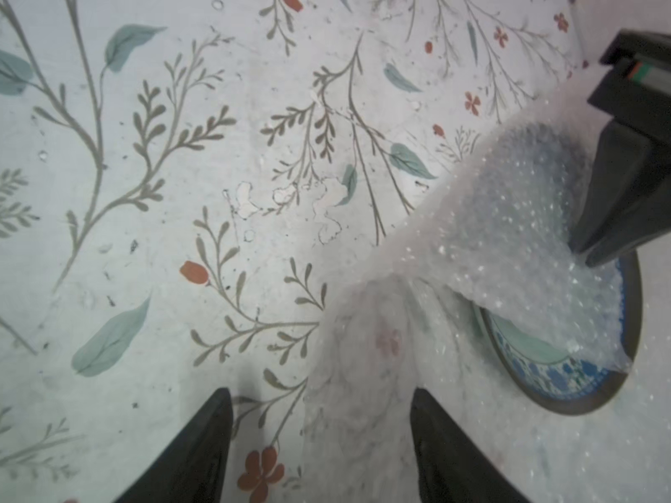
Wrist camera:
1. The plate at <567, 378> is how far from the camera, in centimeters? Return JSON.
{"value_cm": 17.3}
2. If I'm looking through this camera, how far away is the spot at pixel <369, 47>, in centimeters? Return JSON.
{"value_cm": 15.6}
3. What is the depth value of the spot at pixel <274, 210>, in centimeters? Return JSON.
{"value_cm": 12.5}
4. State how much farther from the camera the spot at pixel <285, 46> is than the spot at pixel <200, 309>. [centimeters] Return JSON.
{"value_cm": 2.7}
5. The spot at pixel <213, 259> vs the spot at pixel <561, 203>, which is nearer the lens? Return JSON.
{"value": "spot at pixel <213, 259>"}
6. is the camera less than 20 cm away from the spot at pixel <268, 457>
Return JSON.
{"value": true}
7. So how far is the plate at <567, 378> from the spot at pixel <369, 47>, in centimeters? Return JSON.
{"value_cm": 21.1}
